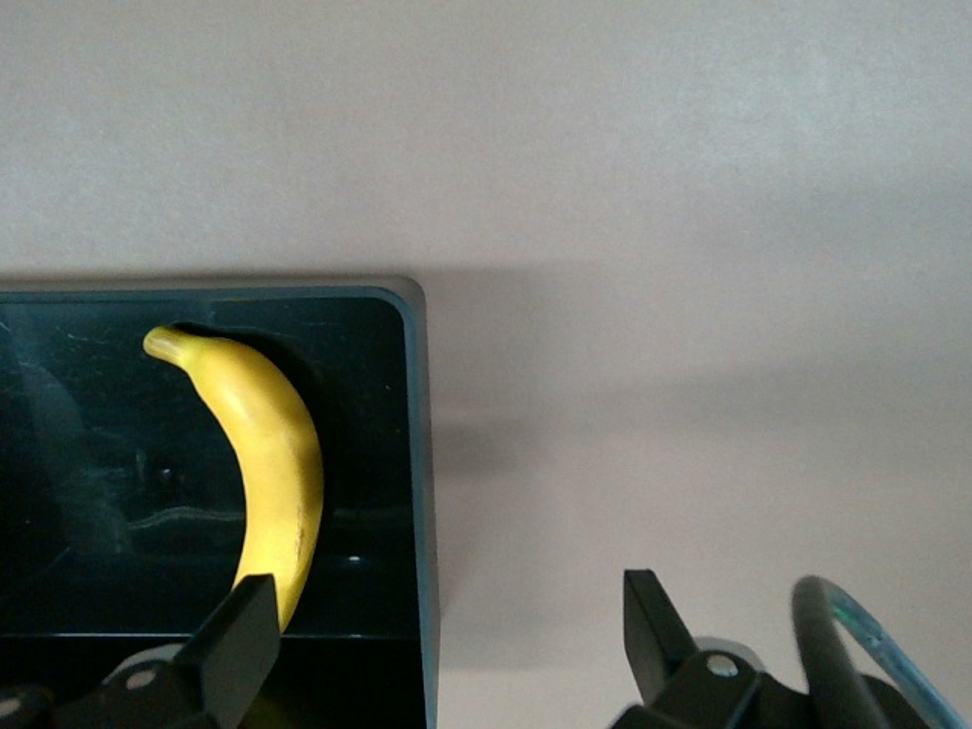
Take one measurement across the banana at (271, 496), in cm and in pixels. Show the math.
Physical size ≈ 12.9 cm
Endpoints: (210, 337), (304, 583)
Size in pixels = √((304 - 210)² + (583 - 337)²) = 263 px
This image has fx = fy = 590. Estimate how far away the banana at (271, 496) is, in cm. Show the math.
Distance = focal length × physical size / size in pixels = 590 × 12.9 / 263 = 28.9 cm
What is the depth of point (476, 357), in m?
0.30
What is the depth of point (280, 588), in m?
0.29
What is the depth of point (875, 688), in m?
0.10
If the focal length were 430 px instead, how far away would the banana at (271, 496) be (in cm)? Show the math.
Distance = focal length × physical size / size in pixels = 430 × 12.9 / 263 = 21.1 cm
